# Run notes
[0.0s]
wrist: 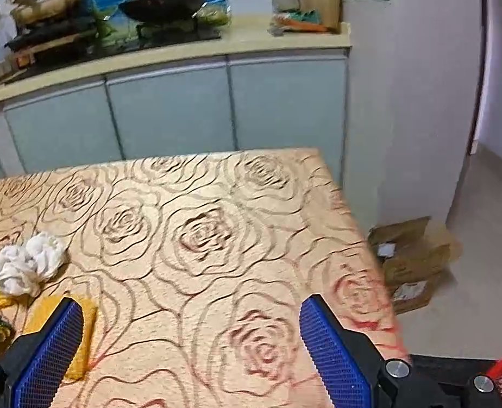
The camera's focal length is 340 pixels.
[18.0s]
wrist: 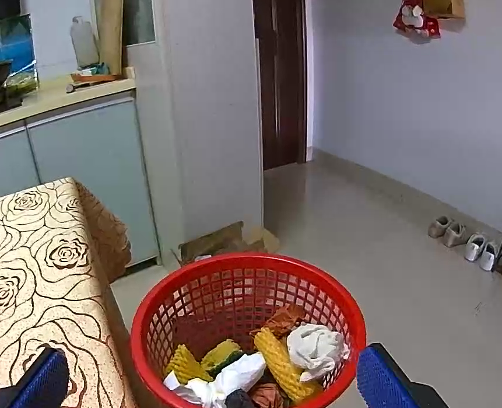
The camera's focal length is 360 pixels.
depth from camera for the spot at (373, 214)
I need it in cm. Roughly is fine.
185

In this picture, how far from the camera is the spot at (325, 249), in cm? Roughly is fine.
157

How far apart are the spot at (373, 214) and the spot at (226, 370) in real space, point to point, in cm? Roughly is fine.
171

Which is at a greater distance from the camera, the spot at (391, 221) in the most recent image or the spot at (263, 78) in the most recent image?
spot at (263, 78) in the most recent image

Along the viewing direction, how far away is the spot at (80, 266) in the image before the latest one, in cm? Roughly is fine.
30

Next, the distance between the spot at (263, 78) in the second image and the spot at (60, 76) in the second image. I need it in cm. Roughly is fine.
120

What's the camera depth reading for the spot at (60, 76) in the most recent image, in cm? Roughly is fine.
143

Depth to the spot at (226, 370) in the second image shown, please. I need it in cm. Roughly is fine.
28

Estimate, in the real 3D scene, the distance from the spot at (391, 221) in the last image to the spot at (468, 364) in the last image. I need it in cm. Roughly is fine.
93

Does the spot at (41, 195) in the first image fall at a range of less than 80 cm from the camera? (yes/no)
Yes.

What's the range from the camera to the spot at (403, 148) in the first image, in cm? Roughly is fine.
86

